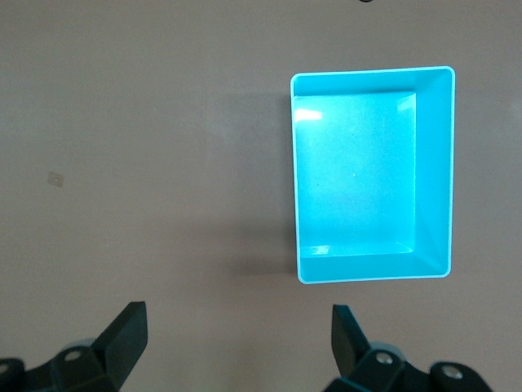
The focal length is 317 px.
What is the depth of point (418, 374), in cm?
10.4
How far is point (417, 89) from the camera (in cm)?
54.6
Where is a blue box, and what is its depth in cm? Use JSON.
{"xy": [432, 163], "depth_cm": 52.3}
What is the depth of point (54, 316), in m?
0.614
